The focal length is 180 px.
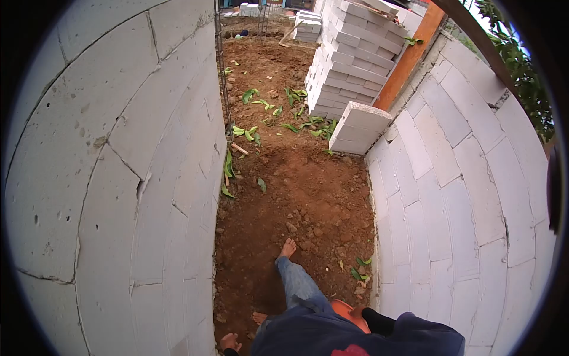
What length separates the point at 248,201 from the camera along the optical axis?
1.411 m

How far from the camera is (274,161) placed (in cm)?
158.3

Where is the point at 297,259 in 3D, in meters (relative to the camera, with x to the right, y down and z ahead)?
(0.105, 0.525, 1.269)

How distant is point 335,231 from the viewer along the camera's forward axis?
1.407 meters

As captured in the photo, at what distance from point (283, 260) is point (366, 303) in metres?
0.846

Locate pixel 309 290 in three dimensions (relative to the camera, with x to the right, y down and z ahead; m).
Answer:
(0.109, 0.412, 0.645)

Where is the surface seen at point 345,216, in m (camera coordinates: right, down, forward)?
(0.520, 0.230, 1.433)

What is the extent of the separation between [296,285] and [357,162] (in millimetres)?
1387

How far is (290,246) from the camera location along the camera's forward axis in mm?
1268

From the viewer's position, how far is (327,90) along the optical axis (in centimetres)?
146.3

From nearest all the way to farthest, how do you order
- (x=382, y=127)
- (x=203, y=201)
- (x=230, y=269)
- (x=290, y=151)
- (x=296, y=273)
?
1. (x=296, y=273)
2. (x=203, y=201)
3. (x=230, y=269)
4. (x=382, y=127)
5. (x=290, y=151)

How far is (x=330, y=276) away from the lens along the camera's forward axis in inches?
50.30

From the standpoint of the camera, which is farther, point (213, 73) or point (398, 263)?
point (398, 263)

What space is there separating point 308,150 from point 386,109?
825 millimetres

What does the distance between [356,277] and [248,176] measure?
1231mm

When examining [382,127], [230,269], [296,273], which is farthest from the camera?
[382,127]

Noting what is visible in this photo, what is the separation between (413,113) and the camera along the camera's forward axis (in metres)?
0.978

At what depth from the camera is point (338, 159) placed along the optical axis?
5.484ft

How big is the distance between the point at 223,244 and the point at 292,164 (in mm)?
898

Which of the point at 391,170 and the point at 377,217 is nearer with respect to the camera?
the point at 391,170

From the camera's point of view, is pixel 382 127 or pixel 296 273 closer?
pixel 296 273

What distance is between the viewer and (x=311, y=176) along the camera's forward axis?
1571 millimetres

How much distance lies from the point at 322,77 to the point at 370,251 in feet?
5.254
